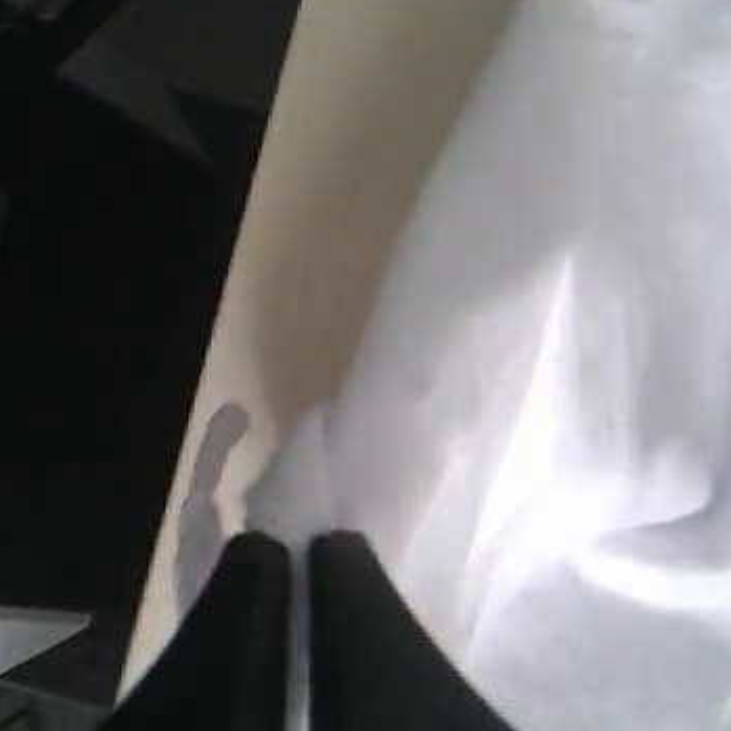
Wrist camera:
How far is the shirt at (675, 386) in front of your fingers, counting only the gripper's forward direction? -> 0.184 m
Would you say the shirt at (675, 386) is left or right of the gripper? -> right
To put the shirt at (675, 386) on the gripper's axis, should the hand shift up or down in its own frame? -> down
